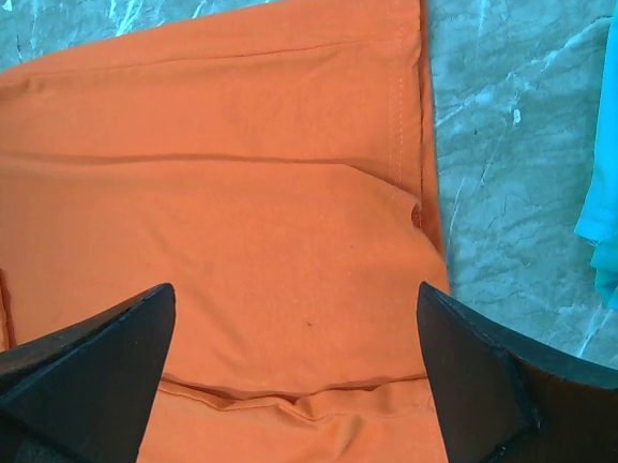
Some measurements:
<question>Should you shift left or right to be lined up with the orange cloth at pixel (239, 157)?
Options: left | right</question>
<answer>left</answer>
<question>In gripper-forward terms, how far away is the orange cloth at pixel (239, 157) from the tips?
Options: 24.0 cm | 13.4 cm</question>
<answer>13.4 cm</answer>
